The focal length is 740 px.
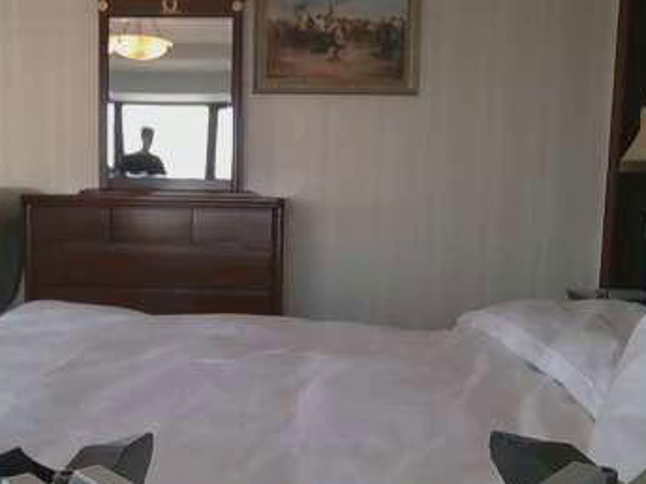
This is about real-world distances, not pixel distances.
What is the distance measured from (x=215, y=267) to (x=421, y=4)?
1597 mm

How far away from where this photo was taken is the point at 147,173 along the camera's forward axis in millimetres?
3582

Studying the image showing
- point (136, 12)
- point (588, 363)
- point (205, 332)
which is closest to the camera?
point (588, 363)

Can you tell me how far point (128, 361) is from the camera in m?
1.185

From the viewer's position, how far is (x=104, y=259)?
3.162 meters

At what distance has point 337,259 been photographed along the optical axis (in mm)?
3657

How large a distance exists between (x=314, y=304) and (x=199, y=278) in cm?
70.6

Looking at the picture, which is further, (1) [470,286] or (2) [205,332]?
(1) [470,286]

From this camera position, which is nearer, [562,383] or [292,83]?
[562,383]

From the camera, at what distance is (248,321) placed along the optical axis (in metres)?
1.585

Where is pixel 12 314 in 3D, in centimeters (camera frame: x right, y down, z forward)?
(-68.4, 15.9, 158.7)

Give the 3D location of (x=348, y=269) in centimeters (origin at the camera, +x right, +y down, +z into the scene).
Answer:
(12.1, 13.8, 366.1)

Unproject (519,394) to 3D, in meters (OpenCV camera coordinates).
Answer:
(0.288, 0.227, 1.097)

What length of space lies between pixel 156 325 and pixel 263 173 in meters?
2.216

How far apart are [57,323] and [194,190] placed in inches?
83.21

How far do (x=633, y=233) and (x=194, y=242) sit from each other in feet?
6.659

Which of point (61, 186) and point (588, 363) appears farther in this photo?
point (61, 186)

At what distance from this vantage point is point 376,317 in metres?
3.673

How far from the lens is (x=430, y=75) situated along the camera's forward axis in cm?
361.1

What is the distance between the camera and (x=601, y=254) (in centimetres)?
361.8

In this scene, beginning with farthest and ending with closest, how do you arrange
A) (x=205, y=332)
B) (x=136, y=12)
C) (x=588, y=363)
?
(x=136, y=12), (x=205, y=332), (x=588, y=363)

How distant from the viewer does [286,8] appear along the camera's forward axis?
3.564 metres

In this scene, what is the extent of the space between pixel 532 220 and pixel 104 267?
6.678 feet
